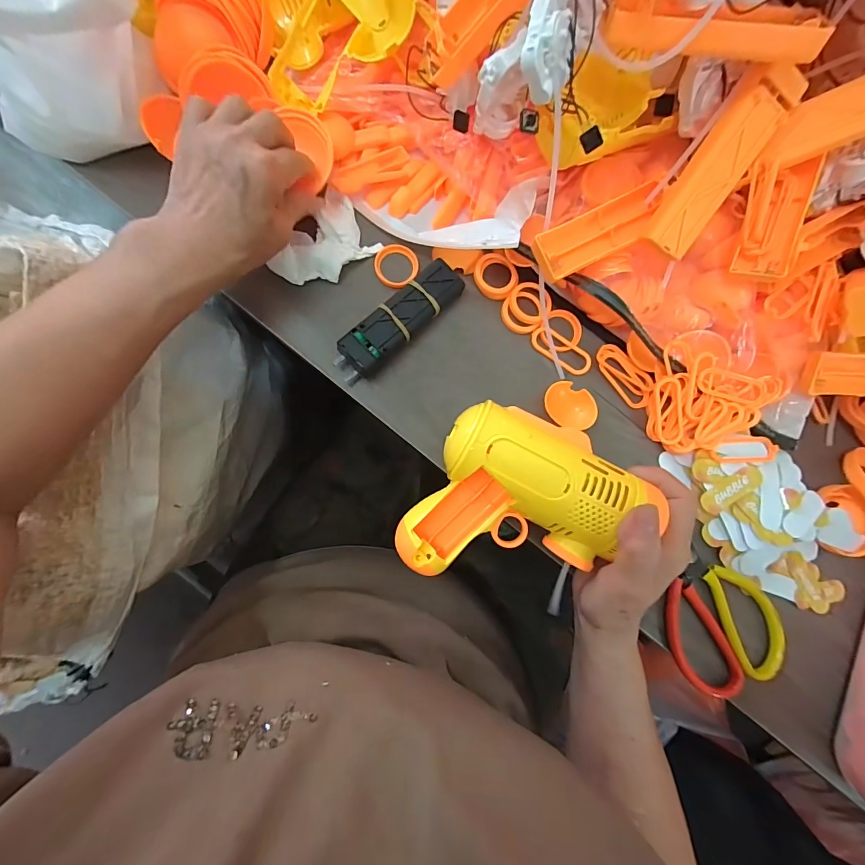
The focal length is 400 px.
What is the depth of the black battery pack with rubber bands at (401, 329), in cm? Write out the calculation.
Opposite edges: (342, 368), (457, 272)
Actual span ≈ 11.6 cm
Apparent span = √((457 - 342)² + (368 - 272)²) = 150 px
Depth = focal length · actual span / apparent span = 400 · 11.6 / 150 = 30.9 cm
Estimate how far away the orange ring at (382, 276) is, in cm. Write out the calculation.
Opposite edges: (373, 266), (420, 266)
Actual span ≈ 3.8 cm
Apparent span = 420 - 373 = 47 px
Depth = focal length · actual span / apparent span = 400 · 3.8 / 47 = 32.3 cm
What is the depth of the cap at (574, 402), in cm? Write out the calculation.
Opposite edges: (543, 406), (597, 406)
Actual span ≈ 4.3 cm
Apparent span = 597 - 543 = 54 px
Depth = focal length · actual span / apparent span = 400 · 4.3 / 54 = 31.9 cm
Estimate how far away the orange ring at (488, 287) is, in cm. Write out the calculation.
Opposite edges: (495, 253), (495, 300)
Actual span ≈ 4.0 cm
Apparent span = 300 - 253 = 47 px
Depth = focal length · actual span / apparent span = 400 · 4.0 / 47 = 34.0 cm
